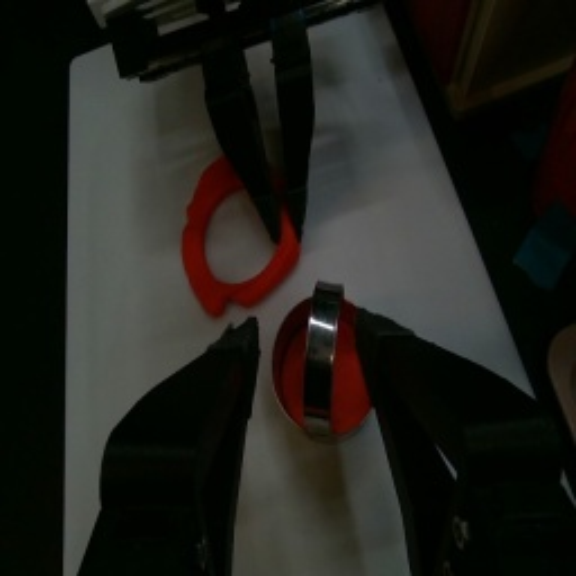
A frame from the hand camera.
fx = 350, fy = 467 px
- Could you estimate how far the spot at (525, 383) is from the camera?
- 18.8 centimeters.
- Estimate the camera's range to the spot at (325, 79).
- 26.8 centimeters.
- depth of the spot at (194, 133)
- 27.2 centimeters.
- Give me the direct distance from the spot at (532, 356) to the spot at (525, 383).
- 1.3 centimeters.
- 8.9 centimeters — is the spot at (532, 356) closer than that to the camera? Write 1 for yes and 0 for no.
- 0
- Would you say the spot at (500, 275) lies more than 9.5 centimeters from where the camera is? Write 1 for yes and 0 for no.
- 1
